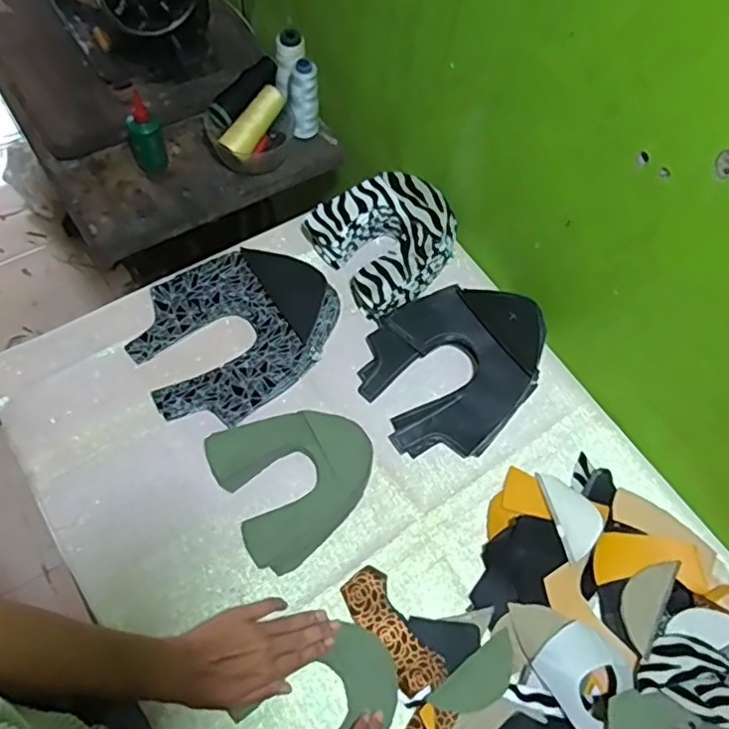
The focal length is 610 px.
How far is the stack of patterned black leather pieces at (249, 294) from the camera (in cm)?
72.9
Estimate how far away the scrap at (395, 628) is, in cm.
61.7
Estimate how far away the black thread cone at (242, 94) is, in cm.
85.9
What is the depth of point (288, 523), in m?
0.670
